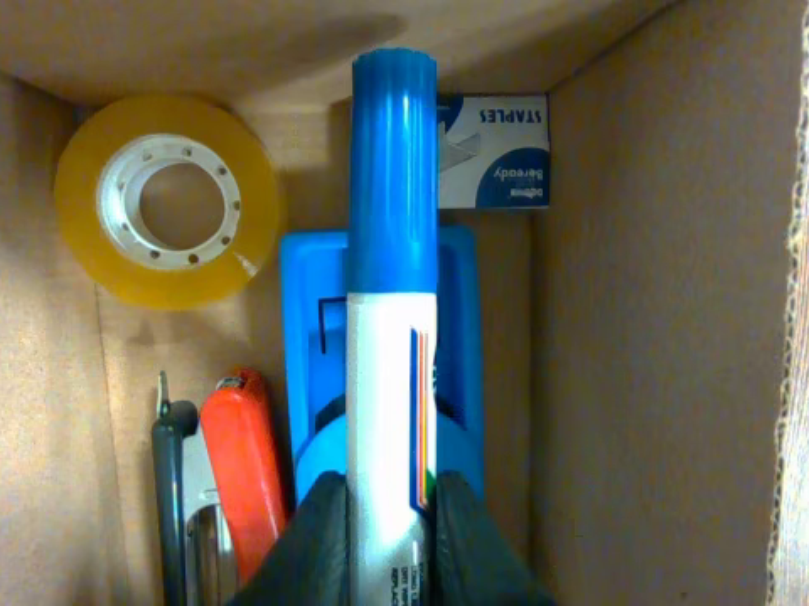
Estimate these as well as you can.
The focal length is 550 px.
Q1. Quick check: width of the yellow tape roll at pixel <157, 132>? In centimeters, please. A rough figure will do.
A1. Around 6 centimeters across.

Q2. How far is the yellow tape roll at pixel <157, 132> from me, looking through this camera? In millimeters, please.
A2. Roughly 137 millimeters from the viewpoint.

